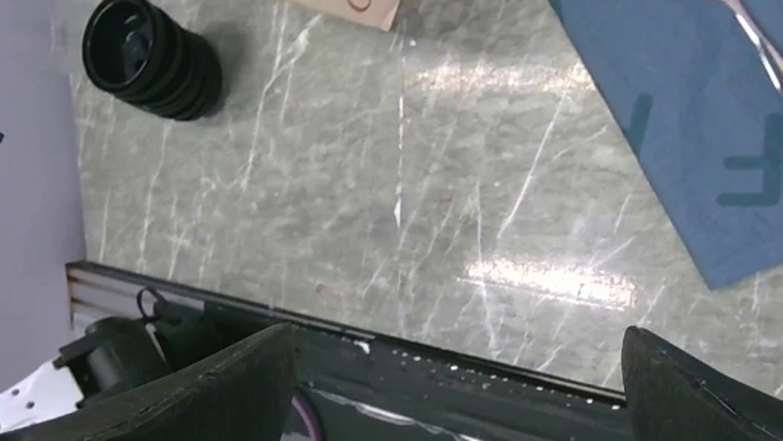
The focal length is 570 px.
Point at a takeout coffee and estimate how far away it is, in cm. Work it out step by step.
Pixel: (150, 58)
Opposite edges: (126, 102), (178, 24)
Span in the image = sqrt((178 - 126)^2 + (102 - 24)^2) = 94 px
Real span ≈ 8.5 cm
Distance = focal length * real span / span in the image = 570 * 8.5 / 94 = 51.5 cm
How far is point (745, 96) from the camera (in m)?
0.35
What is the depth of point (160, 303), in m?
0.68
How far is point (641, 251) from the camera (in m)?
0.41
